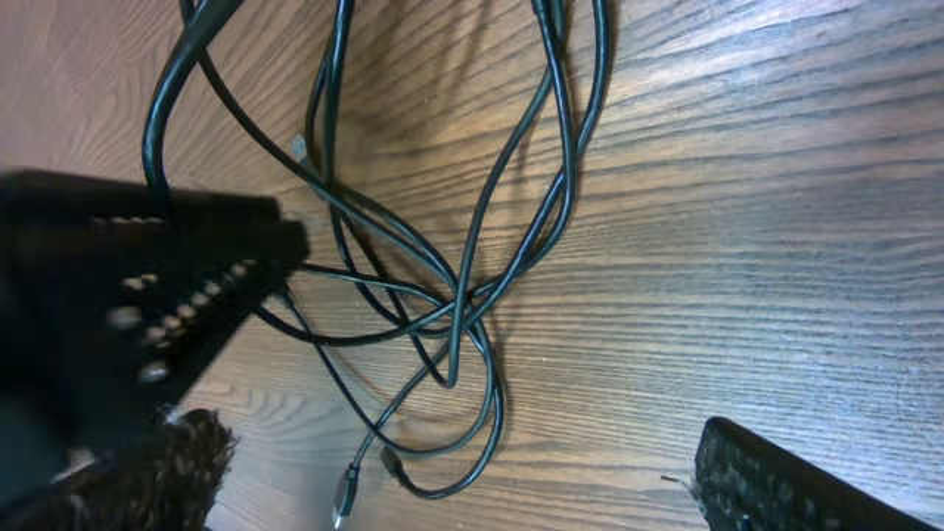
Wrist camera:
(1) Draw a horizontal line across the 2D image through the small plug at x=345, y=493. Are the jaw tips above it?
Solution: Yes.
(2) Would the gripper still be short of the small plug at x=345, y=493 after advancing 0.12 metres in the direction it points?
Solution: yes
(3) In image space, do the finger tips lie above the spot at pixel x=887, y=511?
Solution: Yes.
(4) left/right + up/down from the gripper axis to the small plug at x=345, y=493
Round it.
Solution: The gripper should go 0.10 metres left and 0.24 metres down.
